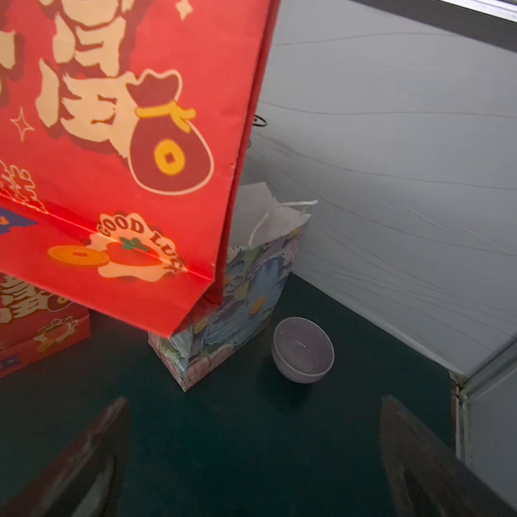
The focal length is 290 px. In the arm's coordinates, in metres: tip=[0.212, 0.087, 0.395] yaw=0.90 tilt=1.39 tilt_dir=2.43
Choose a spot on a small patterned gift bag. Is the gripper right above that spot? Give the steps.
Small patterned gift bag: at (229, 311)
Where the gripper would land: below the image
Error right in the image ≈ 0.026 m
Error up in the image ≈ 0.254 m
Image right, in the arm's axes = (cos(yaw), sin(yaw)) = (cos(0.90), sin(0.90)) = (0.622, 0.783)
Image up, in the arm's axes = (-sin(yaw), cos(yaw)) = (-0.783, 0.622)
Move = error right × image right + error up × image up = 0.026 × (0.622, 0.783) + 0.254 × (-0.783, 0.622) = (-0.183, 0.178) m
Target = tip + move = (0.212, 0.087) + (-0.183, 0.178) = (0.029, 0.265) m
Distance to move = √((-0.183)² + 0.178²) = 0.255 m
Lined up (within 0.02 m)? 0.255 ≥ 0.02, so no
